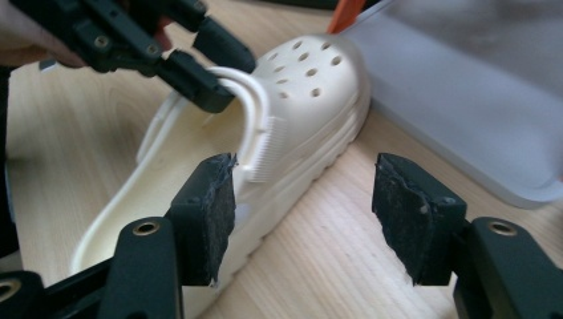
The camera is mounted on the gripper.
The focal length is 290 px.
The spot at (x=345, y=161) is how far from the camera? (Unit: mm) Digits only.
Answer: 240
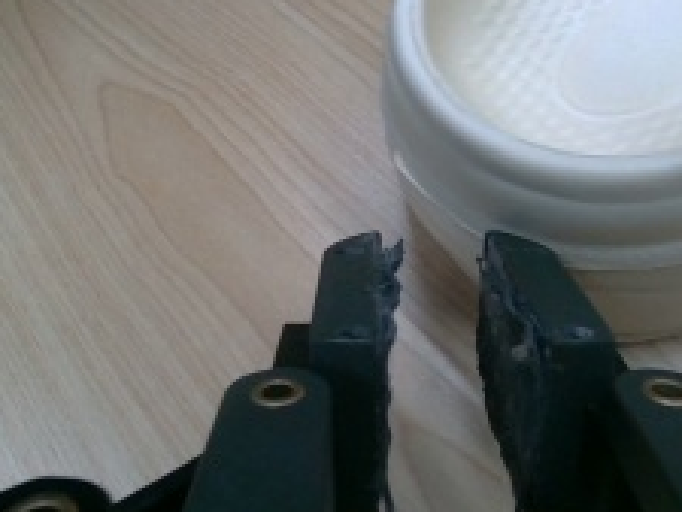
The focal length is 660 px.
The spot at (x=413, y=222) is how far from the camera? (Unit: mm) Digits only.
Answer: 141
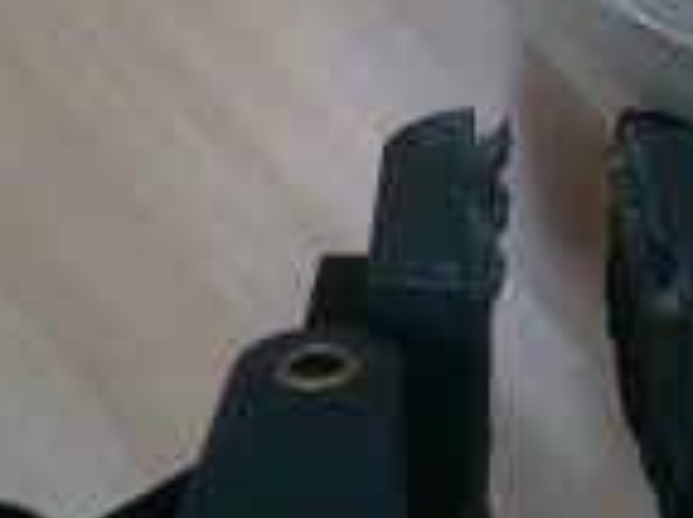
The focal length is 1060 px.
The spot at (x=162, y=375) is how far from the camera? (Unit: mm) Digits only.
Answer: 140
